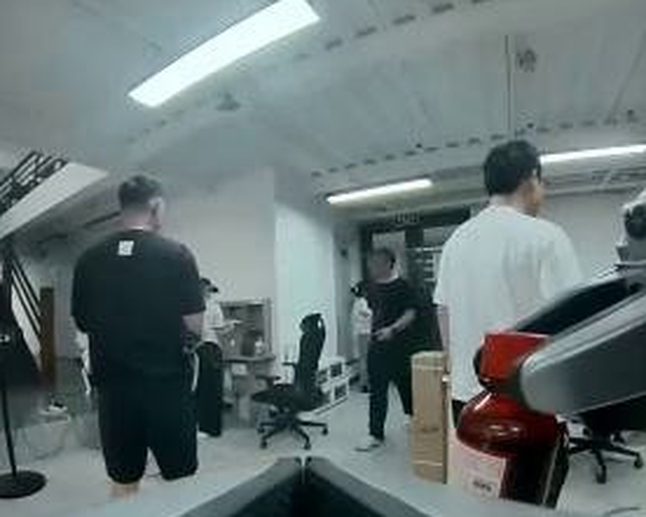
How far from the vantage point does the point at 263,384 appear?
3.254m

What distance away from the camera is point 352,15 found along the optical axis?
6.234 feet

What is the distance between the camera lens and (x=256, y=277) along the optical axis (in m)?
3.786

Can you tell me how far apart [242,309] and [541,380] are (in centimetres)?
380.9

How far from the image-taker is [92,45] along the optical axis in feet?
6.018

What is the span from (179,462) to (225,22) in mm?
2322

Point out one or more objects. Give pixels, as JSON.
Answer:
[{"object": "small bottle", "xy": [502, 426]}]

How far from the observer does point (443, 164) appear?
3.801 m

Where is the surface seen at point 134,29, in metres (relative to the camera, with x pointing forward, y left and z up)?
(1.781, 1.108, 1.408)

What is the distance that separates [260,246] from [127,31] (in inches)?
95.70

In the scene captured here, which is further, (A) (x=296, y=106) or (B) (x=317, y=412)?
(B) (x=317, y=412)

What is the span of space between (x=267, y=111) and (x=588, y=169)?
3.774 metres

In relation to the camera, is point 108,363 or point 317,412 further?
point 317,412

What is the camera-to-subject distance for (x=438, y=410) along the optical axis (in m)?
1.953

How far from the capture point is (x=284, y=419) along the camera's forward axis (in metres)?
3.089

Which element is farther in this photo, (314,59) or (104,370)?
(314,59)

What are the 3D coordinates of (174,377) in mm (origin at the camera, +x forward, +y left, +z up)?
(1214, 556, -447)

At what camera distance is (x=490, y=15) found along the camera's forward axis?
69.87 inches
